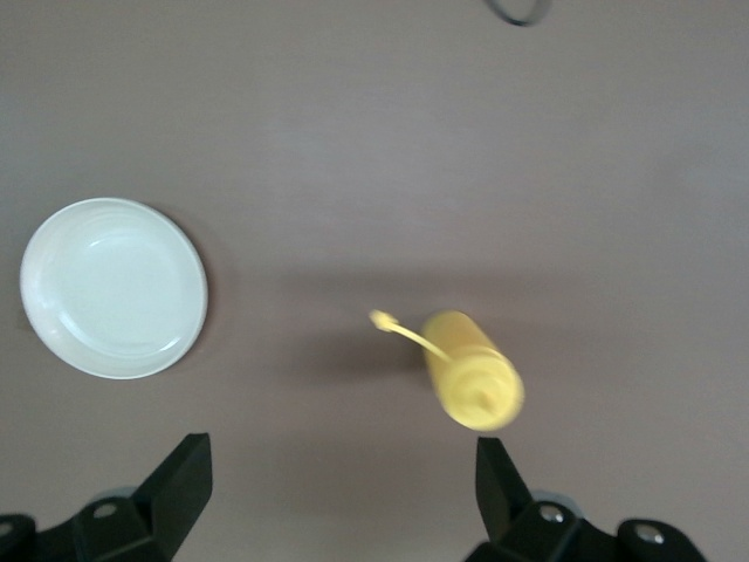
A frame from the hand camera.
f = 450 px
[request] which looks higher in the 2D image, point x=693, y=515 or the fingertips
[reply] the fingertips
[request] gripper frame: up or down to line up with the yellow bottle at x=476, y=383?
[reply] down
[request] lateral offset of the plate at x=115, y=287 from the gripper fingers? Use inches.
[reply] left: 11.0 inches
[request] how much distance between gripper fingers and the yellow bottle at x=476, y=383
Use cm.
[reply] 20.9 centimetres
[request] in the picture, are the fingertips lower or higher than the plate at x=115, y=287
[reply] lower
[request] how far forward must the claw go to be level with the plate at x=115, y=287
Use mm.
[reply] 348 millimetres
